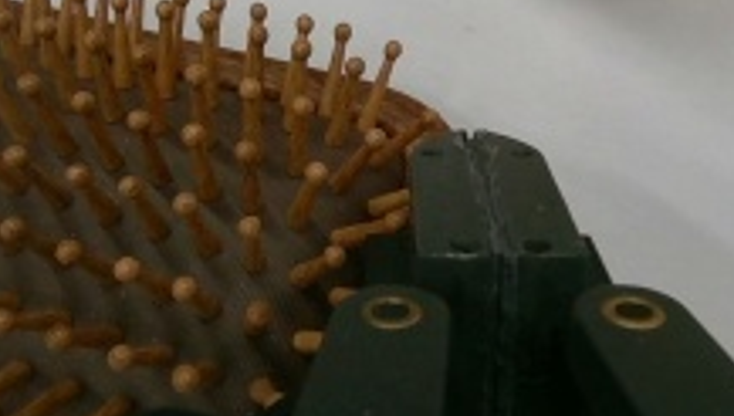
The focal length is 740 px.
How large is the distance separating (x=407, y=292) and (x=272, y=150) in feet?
0.135

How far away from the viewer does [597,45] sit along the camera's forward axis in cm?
14.8

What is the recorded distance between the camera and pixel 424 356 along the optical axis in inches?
2.48

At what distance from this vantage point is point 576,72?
0.146 metres

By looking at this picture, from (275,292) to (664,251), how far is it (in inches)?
2.88

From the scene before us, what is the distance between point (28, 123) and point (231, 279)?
0.040 meters

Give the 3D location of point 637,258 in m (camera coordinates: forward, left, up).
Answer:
(0.129, -0.048, -0.009)

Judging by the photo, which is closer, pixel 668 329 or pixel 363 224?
pixel 668 329

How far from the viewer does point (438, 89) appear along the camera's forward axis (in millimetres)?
147

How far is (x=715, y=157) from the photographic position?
0.445 ft

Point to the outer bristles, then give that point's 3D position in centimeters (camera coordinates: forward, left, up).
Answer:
[339, 187], at (10.1, 0.4, 0.3)

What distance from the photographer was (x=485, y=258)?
0.073 meters

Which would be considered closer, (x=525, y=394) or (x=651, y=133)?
(x=525, y=394)

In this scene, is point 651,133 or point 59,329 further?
point 651,133

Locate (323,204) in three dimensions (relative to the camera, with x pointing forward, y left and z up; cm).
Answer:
(10.1, 0.6, 0.1)

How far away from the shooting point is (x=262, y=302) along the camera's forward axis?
92 mm

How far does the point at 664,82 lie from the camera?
14.3 cm

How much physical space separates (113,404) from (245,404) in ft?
0.049
